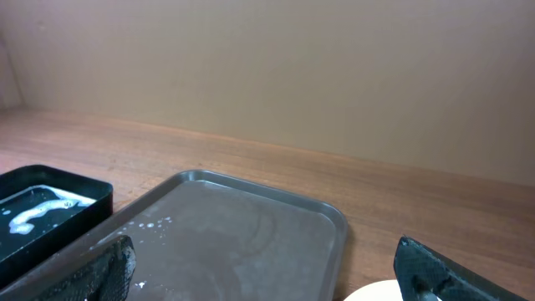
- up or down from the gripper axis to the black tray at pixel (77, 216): down
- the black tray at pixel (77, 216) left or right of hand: left
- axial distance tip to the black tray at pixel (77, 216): 19.2 cm
